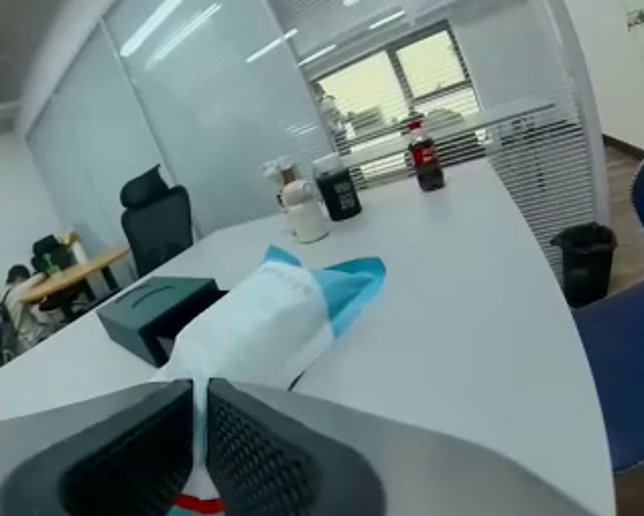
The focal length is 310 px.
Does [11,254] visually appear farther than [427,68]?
Yes

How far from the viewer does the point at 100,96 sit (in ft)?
5.525

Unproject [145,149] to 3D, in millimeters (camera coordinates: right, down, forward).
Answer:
(-1181, -762, 1784)

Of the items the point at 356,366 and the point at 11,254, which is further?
the point at 11,254

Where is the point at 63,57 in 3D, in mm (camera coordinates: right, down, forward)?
(-1966, -1669, 1567)

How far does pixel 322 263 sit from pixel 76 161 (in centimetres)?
283.0

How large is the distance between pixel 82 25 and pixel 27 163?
2.123 meters

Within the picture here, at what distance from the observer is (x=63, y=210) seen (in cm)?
252.6

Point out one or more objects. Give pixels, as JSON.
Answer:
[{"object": "packet", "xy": [279, 313]}]

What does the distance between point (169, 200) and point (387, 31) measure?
123.9 centimetres

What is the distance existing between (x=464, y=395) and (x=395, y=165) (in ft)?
4.173

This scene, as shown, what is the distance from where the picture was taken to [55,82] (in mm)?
1705

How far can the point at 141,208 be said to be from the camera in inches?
54.56

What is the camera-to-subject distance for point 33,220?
2465 millimetres

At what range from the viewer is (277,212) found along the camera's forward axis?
5.580 ft

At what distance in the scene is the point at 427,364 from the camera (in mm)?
280

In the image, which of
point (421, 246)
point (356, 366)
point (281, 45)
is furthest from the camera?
point (281, 45)

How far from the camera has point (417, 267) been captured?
44.1 centimetres
